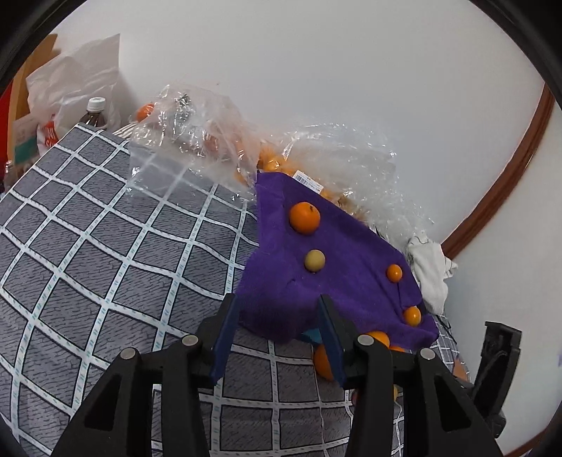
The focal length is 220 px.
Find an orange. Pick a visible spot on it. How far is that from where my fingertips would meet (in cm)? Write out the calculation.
Where the fingertips would meet: at (277, 300), depth ~ 13.1 cm
Orange: at (303, 214), depth ~ 27.2 cm
Forward = object depth - fingertip depth = 27.2 - 13.1 = 14.1 cm
Right of the fingertips ~ 3.2 cm
Down from the fingertips ~ -7.1 cm
Total distance = sqrt(forward**2 + right**2 + down**2) = sqrt(14.1**2 + 3.2**2 + (-7.1)**2) = 16.1 cm
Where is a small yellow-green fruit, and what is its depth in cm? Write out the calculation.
Pixel: (315, 261)
Opposite edges: (306, 269), (322, 253)
Apparent size = sqrt((322 - 306)**2 + (269 - 253)**2) = 23 px
True size ~ 2.6 cm
Distance = focal length * true size / apparent size = 220 * 2.6 / 23 = 24.9 cm
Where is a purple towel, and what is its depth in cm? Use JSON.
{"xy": [278, 292], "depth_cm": 15.4}
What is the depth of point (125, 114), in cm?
33.4
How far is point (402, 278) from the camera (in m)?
0.388
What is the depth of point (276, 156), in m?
0.371
